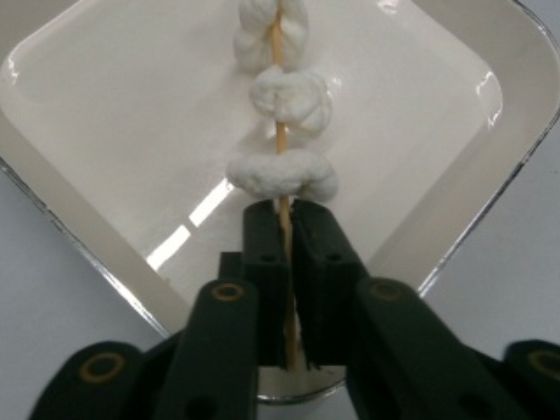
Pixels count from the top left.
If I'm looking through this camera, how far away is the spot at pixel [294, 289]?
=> Approximately 9 cm.
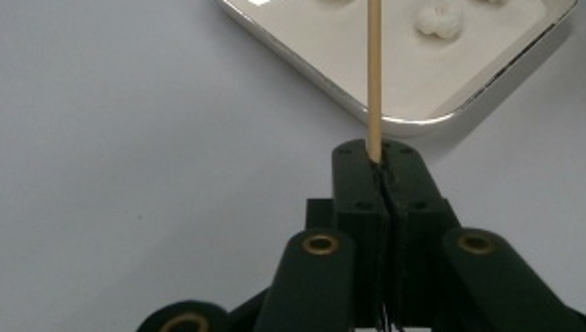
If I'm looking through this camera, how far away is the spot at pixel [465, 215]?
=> Approximately 16 cm.
